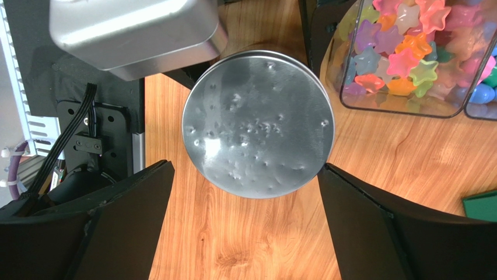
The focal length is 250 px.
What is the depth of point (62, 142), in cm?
24.6
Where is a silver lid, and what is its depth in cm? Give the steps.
Pixel: (259, 122)
Edge pixels: (182, 124), (333, 124)
Size in the image = 333 - 182 = 151 px
Physical size ≈ 8.1 cm
Distance from the camera = focal length * physical size / size in the image = 250 * 8.1 / 151 = 13.4 cm
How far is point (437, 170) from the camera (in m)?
0.246
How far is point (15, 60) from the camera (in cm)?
23.6
